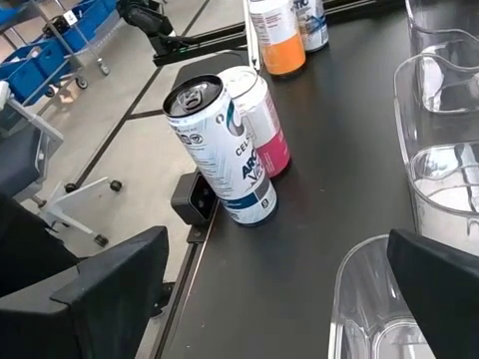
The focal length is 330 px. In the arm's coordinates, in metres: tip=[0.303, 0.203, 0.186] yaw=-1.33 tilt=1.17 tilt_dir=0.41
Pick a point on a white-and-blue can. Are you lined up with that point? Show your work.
White-and-blue can: pixel (223, 150)
Spot straight below the gripper: (332, 324)
Error right in the picture ≈ -0.063 m
Error up in the picture ≈ 0.150 m
Picture right, in the arm's axes = (cos(yaw), sin(yaw)) = (cos(-1.33), sin(-1.33)) = (0.238, -0.971)
Picture up, in the arm's axes = (-sin(yaw), cos(yaw)) = (0.971, 0.238)
Move = error right · picture right + error up · picture up = -0.063 · (0.238, -0.971) + 0.150 · (0.971, 0.238) = (0.131, 0.097) m
New position = tip + move = (0.303, 0.203) + (0.131, 0.097) = (0.434, 0.300) m
Length of the move = √(0.131² + 0.097²) = 0.163 m
Lined up (within 0.02 m)? 0.163 ≥ 0.02, so no
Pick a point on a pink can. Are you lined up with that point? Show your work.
Pink can: pixel (267, 130)
Spot straight below the gripper: (332, 324)
Error right in the picture ≈ -0.034 m
Error up in the picture ≈ 0.213 m
Picture right, in the arm's axes = (cos(yaw), sin(yaw)) = (cos(-1.33), sin(-1.33)) = (0.238, -0.971)
Picture up, in the arm's axes = (-sin(yaw), cos(yaw)) = (0.971, 0.238)
Move = error right · picture right + error up · picture up = -0.034 · (0.238, -0.971) + 0.213 · (0.971, 0.238) = (0.199, 0.084) m
New position = tip + move = (0.303, 0.203) + (0.199, 0.084) = (0.502, 0.287) m
Length of the move = √(0.199² + 0.084²) = 0.216 m
Lined up (within 0.02 m)? 0.216 ≥ 0.02, so no
